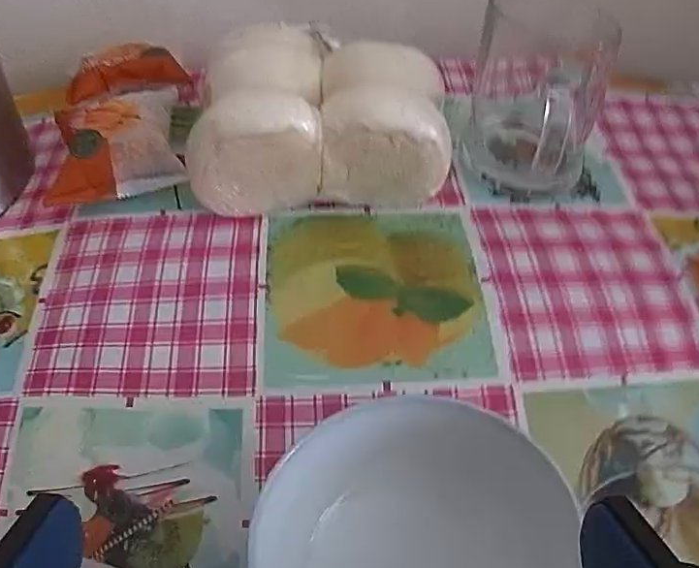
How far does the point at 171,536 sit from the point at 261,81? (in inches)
9.3 inches
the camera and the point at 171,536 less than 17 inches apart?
yes
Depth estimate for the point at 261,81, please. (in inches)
12.4 inches
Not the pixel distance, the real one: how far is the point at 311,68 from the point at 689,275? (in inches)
10.3 inches
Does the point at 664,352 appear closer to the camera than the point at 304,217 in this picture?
yes
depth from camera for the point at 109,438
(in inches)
10.1 inches
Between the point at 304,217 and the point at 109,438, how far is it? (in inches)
6.5 inches
